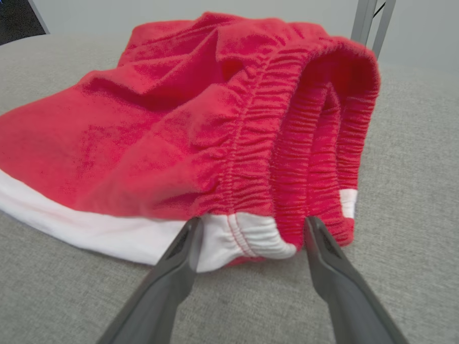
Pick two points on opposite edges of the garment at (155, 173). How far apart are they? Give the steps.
Actual size ≈ 13.2 cm
Edges: (143, 262), (177, 20)
Apparent size = √((177 - 143)² + (262 - 20)²) = 244 px
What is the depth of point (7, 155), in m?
0.148
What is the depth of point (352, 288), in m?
0.070
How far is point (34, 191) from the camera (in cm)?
14.1
